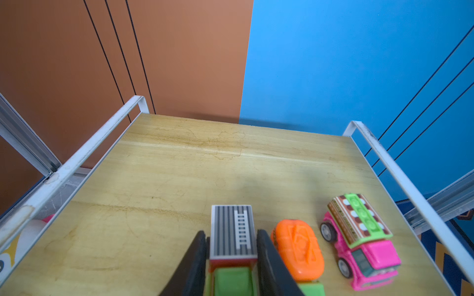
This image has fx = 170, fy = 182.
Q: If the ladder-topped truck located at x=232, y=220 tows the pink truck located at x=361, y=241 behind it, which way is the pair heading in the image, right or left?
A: left
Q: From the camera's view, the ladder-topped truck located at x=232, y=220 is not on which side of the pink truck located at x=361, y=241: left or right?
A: right
